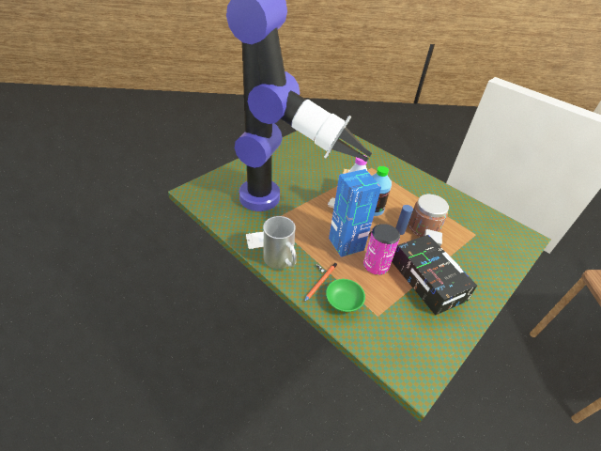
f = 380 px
- Report the depth value at the jar at (x=428, y=214). Give it in cm.
- 100.8 centimetres
- Which one is deeper in the image, the spot at (x=293, y=318) or the box at (x=433, y=274)?
- The spot at (x=293, y=318)
- Pick the farther one: the can at (x=381, y=249) or the spot at (x=419, y=427).
- The spot at (x=419, y=427)
